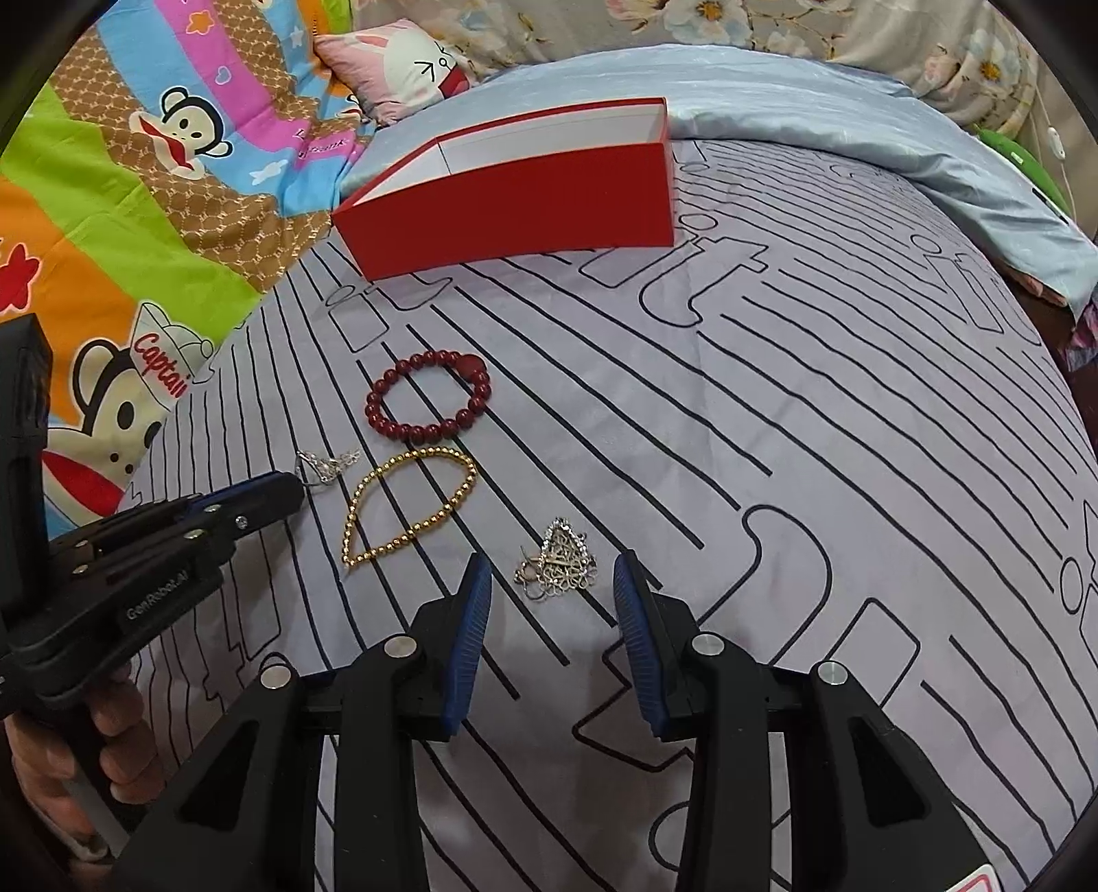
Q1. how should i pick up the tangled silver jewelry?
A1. pinch the whole little pile gently and lift it slowly so the fine chains don't snag or knot further.

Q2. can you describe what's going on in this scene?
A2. two black grippers with blue pads are held over a bed, with a hand visible on the left one. A few pieces of jewelry, including a red beaded bracelet and a gold beaded one, lie on a light sheet in front of an open red box. Colorful cartoon fabric, a pillow and a floral cloth are in the background.

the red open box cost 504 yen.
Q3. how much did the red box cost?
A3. 504 yen

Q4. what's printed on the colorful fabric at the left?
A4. it has cartoon monkey faces along with bright stripes, stars and hearts.

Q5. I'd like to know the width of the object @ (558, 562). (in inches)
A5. Around 1.1 inches.

